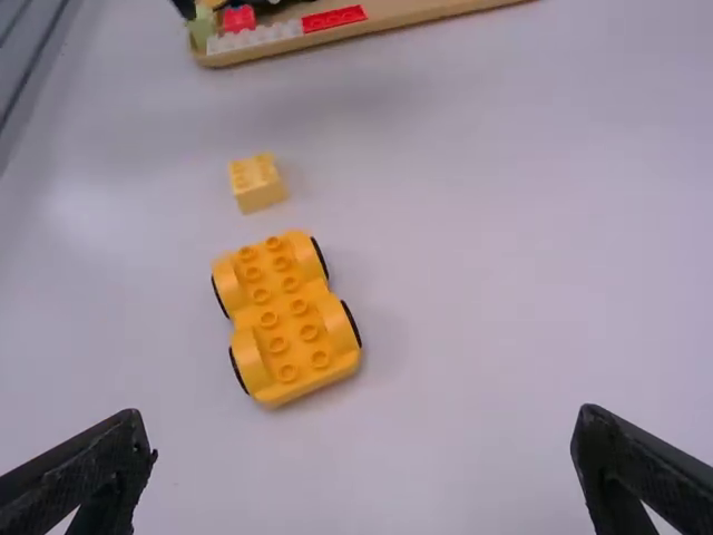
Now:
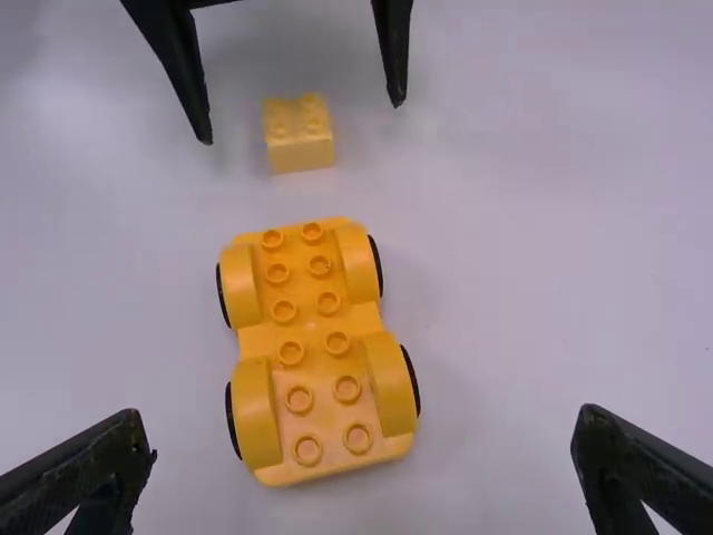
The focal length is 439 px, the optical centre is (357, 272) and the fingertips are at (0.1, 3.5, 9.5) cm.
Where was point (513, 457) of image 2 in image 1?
[435, 364]
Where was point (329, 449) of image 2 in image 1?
[302, 370]
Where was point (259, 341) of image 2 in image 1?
[246, 317]
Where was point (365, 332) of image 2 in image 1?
[316, 297]
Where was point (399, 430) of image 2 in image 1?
[347, 350]
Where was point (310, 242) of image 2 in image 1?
[272, 249]
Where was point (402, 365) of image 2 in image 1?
[342, 311]
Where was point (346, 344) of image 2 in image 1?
[304, 307]
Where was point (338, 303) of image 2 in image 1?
[296, 283]
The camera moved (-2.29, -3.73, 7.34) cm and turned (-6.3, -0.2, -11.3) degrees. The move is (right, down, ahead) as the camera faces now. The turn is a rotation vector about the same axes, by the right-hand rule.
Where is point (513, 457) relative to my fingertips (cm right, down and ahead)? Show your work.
Same point in image 1: (435, 364)
Lens distortion: small
Without the rotation = (435, 364) rotated by (6.3, 0.2, 11.3) degrees = (421, 328)
Shift in y = 328 - 457 = -129 px
Pixels from centre = 328 - 272 = 56 px
Depth = (focal length * move down - pixels from centre * move ahead) / shift = (439 * (-3.73) - 56 * 7.34) / (-129) = (-1637.47 - 411.04) / (-129) = -2048.51 / (-129) = 15.9 cm
Right of the camera = (x - centre x) * depth / focal length = (513 - 357) * 15.9 / 439 = 5.7 cm
Down from the camera = (y - centre y) * depth / focal length = (457 - 272) * 15.9 / 439 = 6.7 cm
From the fingertips = (right, down, depth) - fingertips = (5.7, 6.7, 15.9) - (0.1, 3.5, 9.5) = (5.6, 3.2, 6.4) cm
Between the fingers? no
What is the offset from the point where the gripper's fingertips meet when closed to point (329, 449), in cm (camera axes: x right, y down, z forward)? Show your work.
Same point in image 1: (302, 370)
Lens distortion: small
Without the rotation = (302, 370) rotated by (6.3, 0.2, 11.3) degrees = (291, 308)
Shift in y = 308 - 449 = -141 px
Pixels from centre = 308 - 272 = 36 px
Depth = (focal length * move down - pixels from centre * move ahead) / shift = (439 * (-3.73) - 36 * 7.34) / (-141) = (-1637.47 - 264.24) / (-141) = -1901.71 / (-141) = 13.5 cm
Right of the camera = (x - centre x) * depth / focal length = (329 - 357) * 13.5 / 439 = -0.9 cm
Down from the camera = (y - centre y) * depth / focal length = (449 - 272) * 13.5 / 439 = 5.4 cm
From the fingertips = (right, down, depth) - fingertips = (-0.9, 5.4, 13.5) - (0.1, 3.5, 9.5) = (-1.0, 1.9, 4.0) cm
Between the fingers? no
